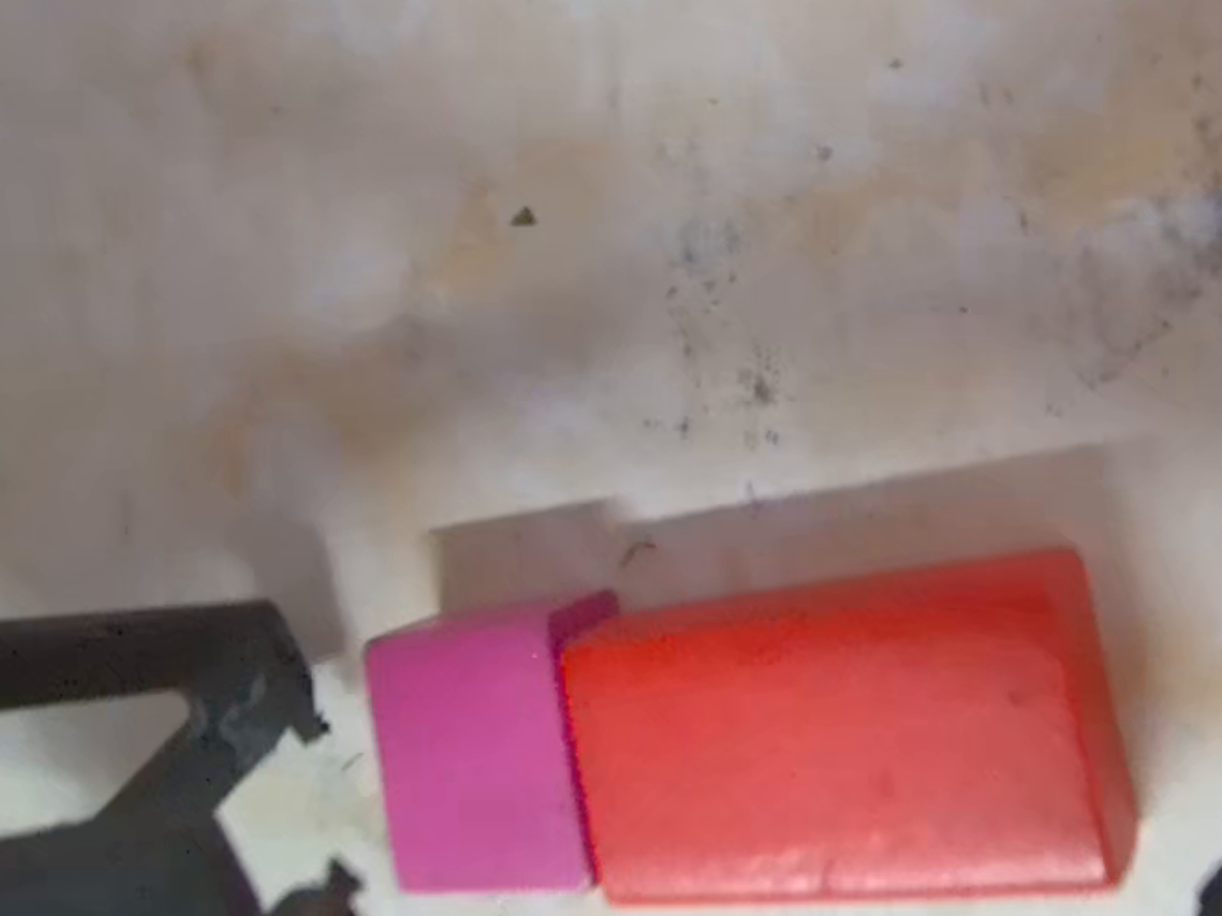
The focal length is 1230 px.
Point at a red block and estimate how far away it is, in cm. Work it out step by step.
Position in the image: (854, 737)
Edges: (584, 789), (1112, 714)
Span in the image = sqrt((1112 - 584)**2 + (789 - 714)**2) = 533 px
Real span ~ 6.0 cm
Depth = focal length * real span / span in the image = 1230 * 6.0 / 533 = 13.8 cm
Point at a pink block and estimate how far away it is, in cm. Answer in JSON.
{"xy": [477, 768], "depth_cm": 15.0}
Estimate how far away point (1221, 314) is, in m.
0.128
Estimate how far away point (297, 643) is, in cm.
18.1
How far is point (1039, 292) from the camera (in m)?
0.136
